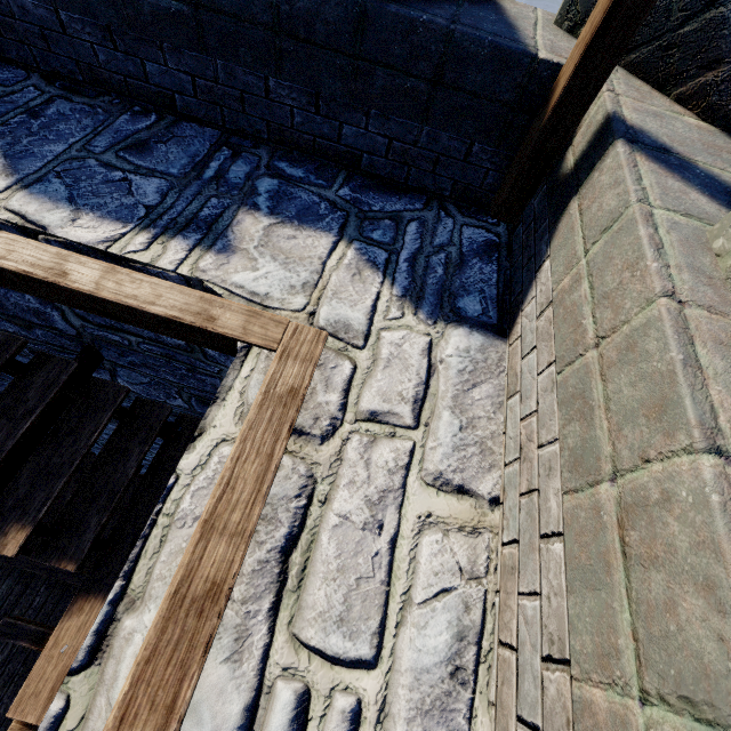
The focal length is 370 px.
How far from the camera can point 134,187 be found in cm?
244

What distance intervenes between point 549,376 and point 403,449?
769mm

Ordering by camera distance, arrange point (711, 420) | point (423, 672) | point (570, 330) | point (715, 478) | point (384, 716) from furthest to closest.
point (570, 330) > point (423, 672) > point (384, 716) > point (711, 420) > point (715, 478)

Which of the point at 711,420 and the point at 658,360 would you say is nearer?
the point at 711,420

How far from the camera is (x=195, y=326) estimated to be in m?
1.96

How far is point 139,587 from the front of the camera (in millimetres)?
1377

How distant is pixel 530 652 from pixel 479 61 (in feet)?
9.68

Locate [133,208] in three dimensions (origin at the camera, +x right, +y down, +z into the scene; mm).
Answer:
(-1488, -1005, 2340)

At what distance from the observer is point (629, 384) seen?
117 cm

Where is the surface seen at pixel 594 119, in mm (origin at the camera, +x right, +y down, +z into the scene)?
(1258, -1352, 2008)

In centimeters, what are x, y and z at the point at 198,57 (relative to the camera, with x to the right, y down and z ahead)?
(-116, -213, 252)

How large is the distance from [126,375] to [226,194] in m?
2.28

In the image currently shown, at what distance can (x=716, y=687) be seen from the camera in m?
0.71

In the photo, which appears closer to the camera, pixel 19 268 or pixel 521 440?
pixel 521 440

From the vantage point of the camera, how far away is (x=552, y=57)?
2.11 metres

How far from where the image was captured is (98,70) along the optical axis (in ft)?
9.04

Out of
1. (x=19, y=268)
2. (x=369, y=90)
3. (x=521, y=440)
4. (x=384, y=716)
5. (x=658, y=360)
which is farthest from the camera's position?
(x=369, y=90)

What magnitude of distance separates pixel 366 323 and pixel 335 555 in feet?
4.09

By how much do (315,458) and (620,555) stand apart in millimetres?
1192

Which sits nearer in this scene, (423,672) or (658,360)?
(658,360)

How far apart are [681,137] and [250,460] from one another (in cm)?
263

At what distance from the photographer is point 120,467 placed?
120 inches

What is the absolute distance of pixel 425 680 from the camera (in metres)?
1.38
